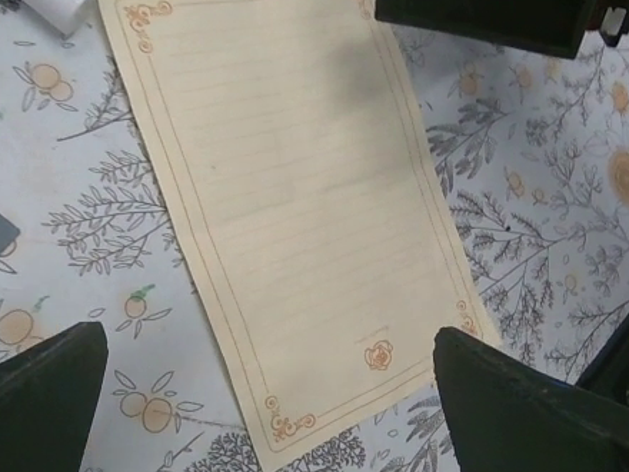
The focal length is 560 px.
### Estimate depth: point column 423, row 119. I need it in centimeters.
30.3 centimeters

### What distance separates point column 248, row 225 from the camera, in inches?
9.4 inches

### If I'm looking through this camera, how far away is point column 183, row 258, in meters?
0.223 meters

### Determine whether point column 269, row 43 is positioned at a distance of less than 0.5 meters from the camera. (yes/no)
yes

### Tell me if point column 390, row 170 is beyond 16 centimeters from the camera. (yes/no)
yes

